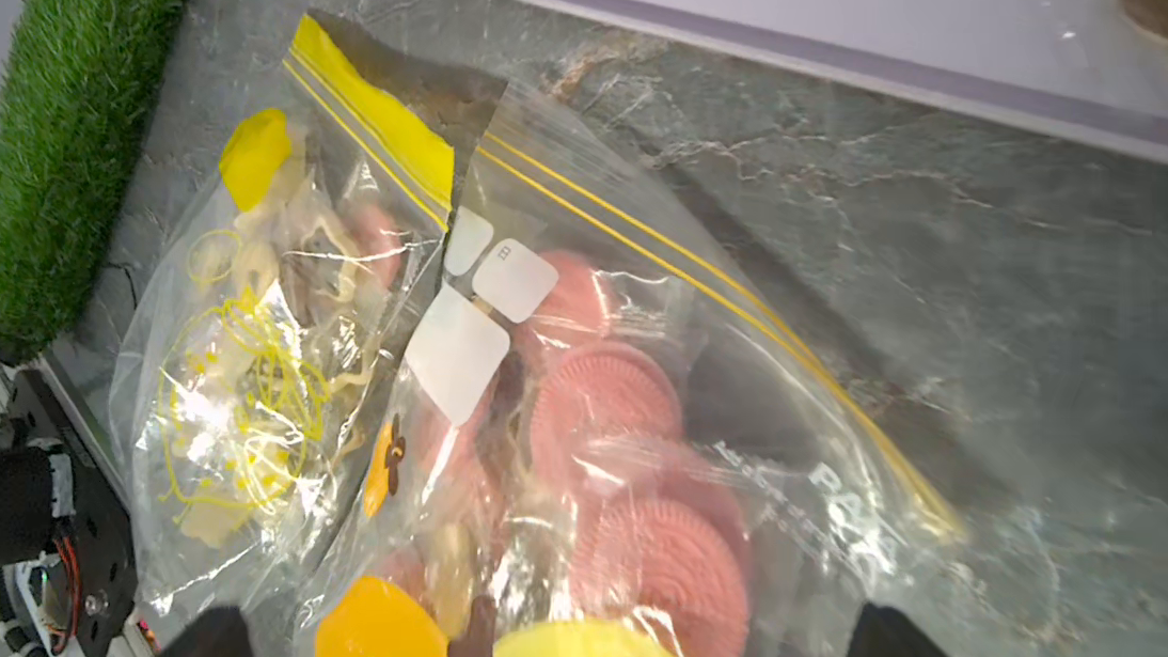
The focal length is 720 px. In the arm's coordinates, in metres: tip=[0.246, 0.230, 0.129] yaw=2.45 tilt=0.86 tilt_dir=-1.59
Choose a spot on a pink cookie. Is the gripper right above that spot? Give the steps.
Pink cookie: at (604, 390)
Spot straight below the gripper: (792, 526)
Gap right in the picture: about -0.045 m
Gap up in the picture: about 0.030 m
Picture right, in the arm's axes = (cos(yaw), sin(yaw)) = (cos(2.45), sin(2.45)) = (-0.770, 0.638)
Picture up, in the arm's axes = (-sin(yaw), cos(yaw)) = (-0.638, -0.770)
Move = gap right * picture right + gap up * picture up = -0.045 * (-0.770, 0.638) + 0.030 * (-0.638, -0.770) = (0.016, -0.052) m
Goal = tip + move = (0.246, 0.230) + (0.016, -0.052) = (0.262, 0.178) m
Length of the move = sqrt(0.016^2 + (-0.052)^2) = 0.054 m
Lined up (within 0.02 m)? 0.054 >= 0.02, so no
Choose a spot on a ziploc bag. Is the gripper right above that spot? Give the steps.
Ziploc bag: at (575, 599)
Spot straight below the gripper: (792, 526)
Gap right in the picture: about -0.044 m
Gap up in the picture: about -0.017 m
Picture right, in the arm's axes = (cos(yaw), sin(yaw)) = (cos(2.45), sin(2.45)) = (-0.770, 0.638)
Picture up, in the arm's axes = (-sin(yaw), cos(yaw)) = (-0.638, -0.770)
Move = gap right * picture right + gap up * picture up = -0.044 * (-0.770, 0.638) + (-0.017) * (-0.638, -0.770) = (0.045, -0.015) m
Goal = tip + move = (0.246, 0.230) + (0.045, -0.015) = (0.291, 0.215) m
Length of the move = sqrt(0.045^2 + (-0.015)^2) = 0.047 m
Lined up (within 0.02 m)? 0.047 >= 0.02, so no
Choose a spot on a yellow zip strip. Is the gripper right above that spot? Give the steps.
Yellow zip strip: at (917, 484)
Spot straight below the gripper: (792, 526)
Gap right in the picture: about 0.027 m
Gap up in the picture: about 0.011 m
Picture right, in the arm's axes = (cos(yaw), sin(yaw)) = (cos(2.45), sin(2.45)) = (-0.770, 0.638)
Picture up, in the arm's axes = (-sin(yaw), cos(yaw)) = (-0.638, -0.770)
Move = gap right * picture right + gap up * picture up = 0.027 * (-0.770, 0.638) + 0.011 * (-0.638, -0.770) = (-0.028, 0.009) m
Goal = tip + move = (0.246, 0.230) + (-0.028, 0.009) = (0.218, 0.239) m
Length of the move = sqrt((-0.028)^2 + 0.009^2) = 0.029 m
Lined up (within 0.02 m)? 0.029 >= 0.02, so no
